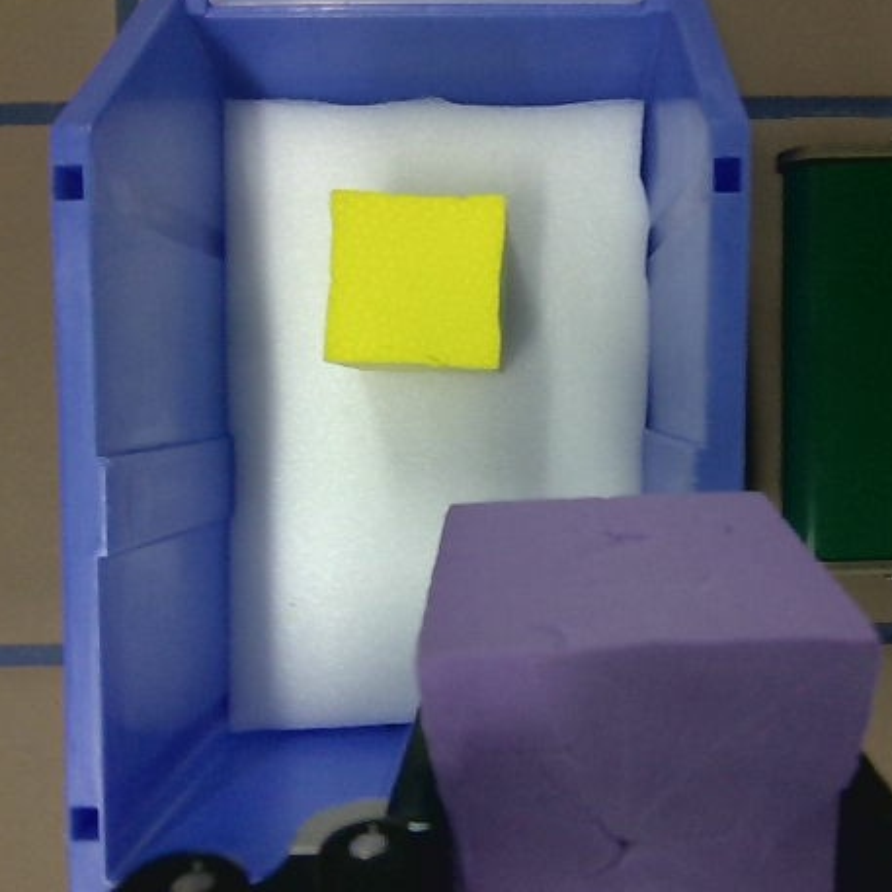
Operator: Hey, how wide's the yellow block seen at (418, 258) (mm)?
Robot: 57
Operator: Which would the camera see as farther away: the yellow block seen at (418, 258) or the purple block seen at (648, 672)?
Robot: yellow block
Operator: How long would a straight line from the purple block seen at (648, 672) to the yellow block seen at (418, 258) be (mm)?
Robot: 222
